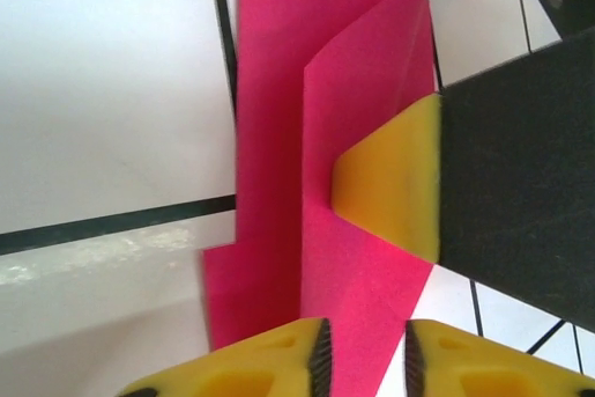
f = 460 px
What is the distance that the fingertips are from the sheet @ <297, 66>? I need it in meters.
About 0.085 meters
